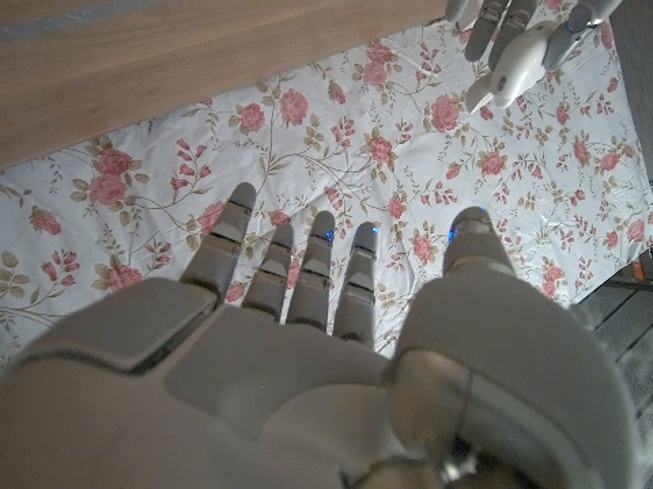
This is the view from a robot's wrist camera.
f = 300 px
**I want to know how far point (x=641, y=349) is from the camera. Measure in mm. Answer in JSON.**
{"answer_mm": 1417}

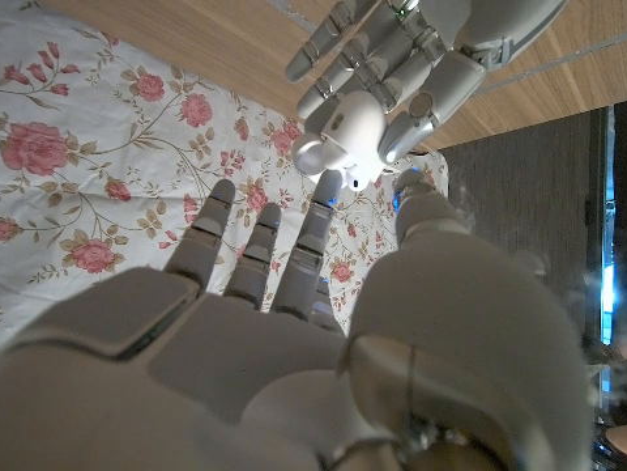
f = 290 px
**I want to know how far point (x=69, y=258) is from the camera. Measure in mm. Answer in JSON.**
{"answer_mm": 496}

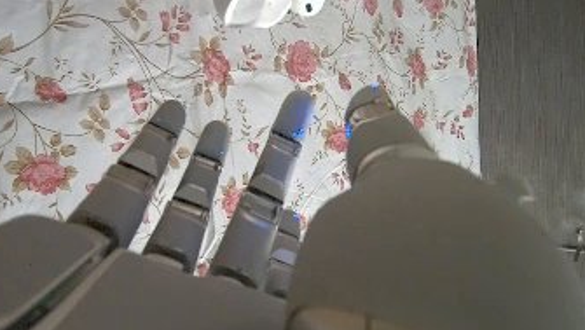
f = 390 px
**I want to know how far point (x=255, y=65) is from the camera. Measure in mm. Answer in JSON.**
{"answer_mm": 764}

